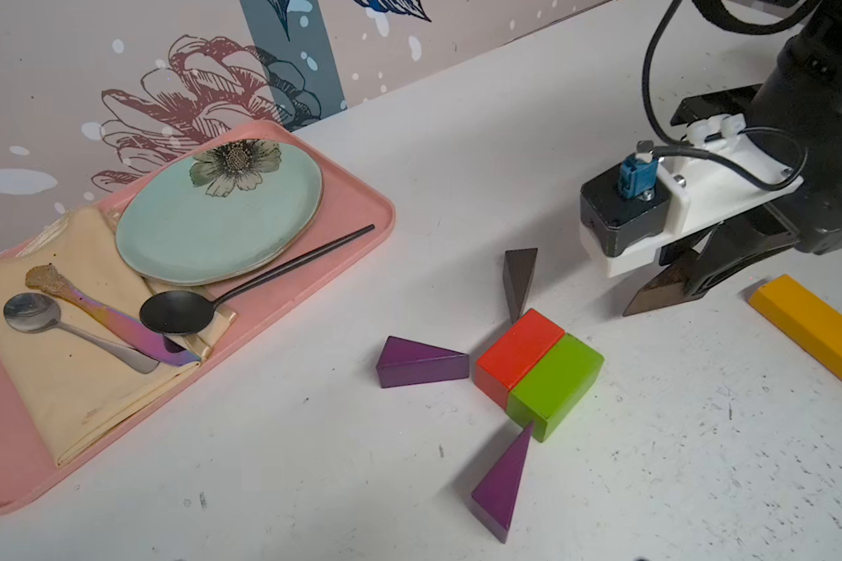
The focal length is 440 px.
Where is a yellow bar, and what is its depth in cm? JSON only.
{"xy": [823, 332], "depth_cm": 29.4}
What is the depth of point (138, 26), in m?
0.428
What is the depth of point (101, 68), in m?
0.432
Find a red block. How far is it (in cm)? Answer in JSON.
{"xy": [532, 337], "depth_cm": 29.8}
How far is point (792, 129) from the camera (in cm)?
20.4
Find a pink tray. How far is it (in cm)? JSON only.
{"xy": [5, 471], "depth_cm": 30.8}
